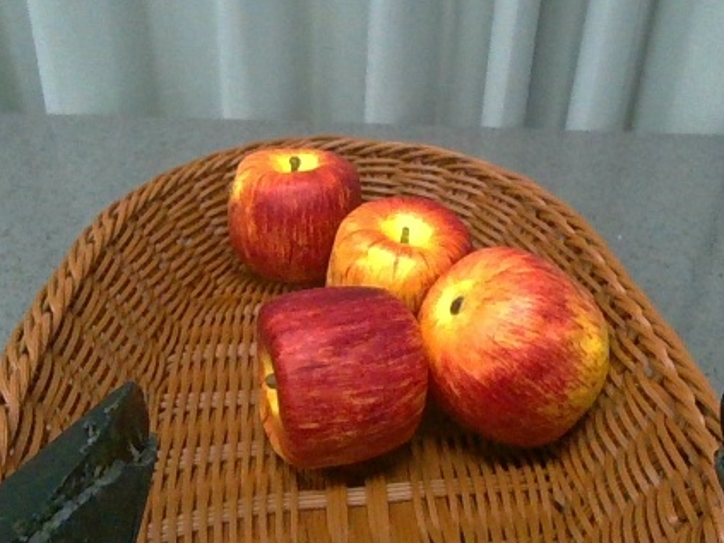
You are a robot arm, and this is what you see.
extra camera distance the surface at (x=649, y=108) compared to the apple basket at (x=72, y=322) ... 376 mm.
distance camera to the surface at (x=252, y=514) ... 247 mm.
farther one between the surface at (x=74, y=194) and the surface at (x=485, y=96) ... The surface at (x=485, y=96).
the apple basket at (x=72, y=322) / the surface at (x=483, y=259) distance ... 161 mm.
depth to the surface at (x=483, y=259) ... 262 mm.
